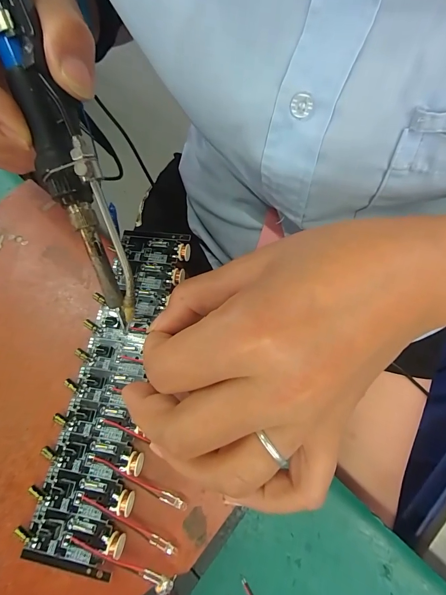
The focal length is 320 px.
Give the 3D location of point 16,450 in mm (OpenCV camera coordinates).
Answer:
(-101, 75, 156)

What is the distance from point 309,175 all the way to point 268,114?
4.0 centimetres

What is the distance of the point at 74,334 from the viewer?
17.6 centimetres

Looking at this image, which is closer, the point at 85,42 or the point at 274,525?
the point at 85,42

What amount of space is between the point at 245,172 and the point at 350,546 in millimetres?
224

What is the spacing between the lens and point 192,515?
0.471 ft

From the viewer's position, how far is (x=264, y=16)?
6.29 inches

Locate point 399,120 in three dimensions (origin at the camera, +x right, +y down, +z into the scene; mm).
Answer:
(78, -79, 141)

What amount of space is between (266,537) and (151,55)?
27.6 centimetres

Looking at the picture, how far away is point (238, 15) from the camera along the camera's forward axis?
0.161 m

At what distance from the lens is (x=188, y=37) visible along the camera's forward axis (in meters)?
0.171

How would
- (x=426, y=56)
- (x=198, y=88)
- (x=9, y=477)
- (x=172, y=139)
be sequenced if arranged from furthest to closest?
(x=172, y=139) → (x=198, y=88) → (x=9, y=477) → (x=426, y=56)

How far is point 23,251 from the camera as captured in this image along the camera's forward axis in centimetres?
19.9

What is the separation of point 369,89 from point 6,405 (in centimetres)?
23.4

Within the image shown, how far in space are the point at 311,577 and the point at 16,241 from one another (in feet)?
0.825

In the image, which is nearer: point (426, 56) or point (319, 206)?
point (426, 56)

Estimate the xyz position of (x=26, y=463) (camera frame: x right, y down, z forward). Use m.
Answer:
(-0.095, 0.080, 0.154)

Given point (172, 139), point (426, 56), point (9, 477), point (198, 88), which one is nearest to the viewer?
point (426, 56)

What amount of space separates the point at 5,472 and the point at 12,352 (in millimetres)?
59

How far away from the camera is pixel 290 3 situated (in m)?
0.156

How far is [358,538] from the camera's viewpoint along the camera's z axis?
167 mm

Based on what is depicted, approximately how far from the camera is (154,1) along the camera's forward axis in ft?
0.560

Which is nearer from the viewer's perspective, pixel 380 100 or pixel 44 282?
pixel 380 100
